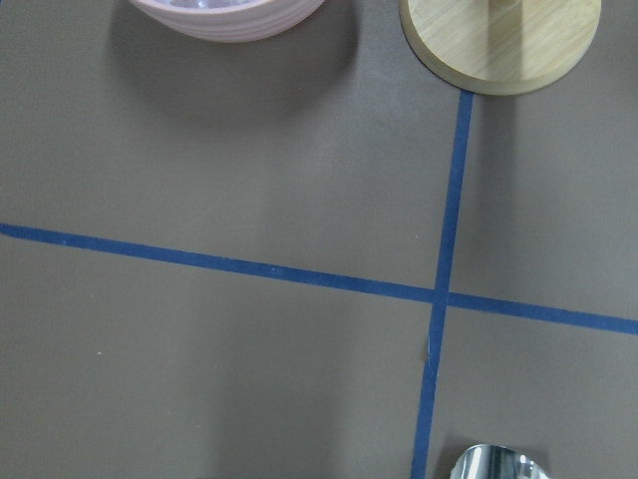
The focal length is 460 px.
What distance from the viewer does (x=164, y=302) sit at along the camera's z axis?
0.344 m

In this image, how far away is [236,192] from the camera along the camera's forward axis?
352mm

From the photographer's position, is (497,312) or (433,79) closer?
(497,312)

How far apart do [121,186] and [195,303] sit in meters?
0.110

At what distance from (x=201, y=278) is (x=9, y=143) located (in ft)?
0.640

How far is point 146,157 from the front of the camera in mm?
361

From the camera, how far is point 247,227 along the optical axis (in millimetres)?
348

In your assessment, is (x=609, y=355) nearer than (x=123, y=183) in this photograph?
Yes

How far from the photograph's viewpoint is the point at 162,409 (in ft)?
1.093

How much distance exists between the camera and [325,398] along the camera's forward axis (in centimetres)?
32.8

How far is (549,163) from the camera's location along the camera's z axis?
0.342m

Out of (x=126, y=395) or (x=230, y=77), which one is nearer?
(x=126, y=395)

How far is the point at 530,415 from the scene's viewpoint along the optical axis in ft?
1.043

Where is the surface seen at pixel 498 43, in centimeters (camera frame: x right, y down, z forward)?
(13.4, -14.6, 34.5)

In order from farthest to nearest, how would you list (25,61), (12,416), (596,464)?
(25,61) > (12,416) > (596,464)

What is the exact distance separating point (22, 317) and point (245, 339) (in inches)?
6.78

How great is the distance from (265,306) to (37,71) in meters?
0.271

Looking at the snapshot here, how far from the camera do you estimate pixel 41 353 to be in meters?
0.344

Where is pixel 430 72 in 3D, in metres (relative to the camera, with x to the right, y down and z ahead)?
(0.085, -0.128, 0.357)

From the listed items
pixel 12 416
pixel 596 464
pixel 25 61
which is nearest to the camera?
pixel 596 464

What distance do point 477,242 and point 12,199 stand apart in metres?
0.360

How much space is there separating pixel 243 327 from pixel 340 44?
0.232 m

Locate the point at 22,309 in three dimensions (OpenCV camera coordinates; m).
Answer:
(-0.226, 0.055, 0.349)
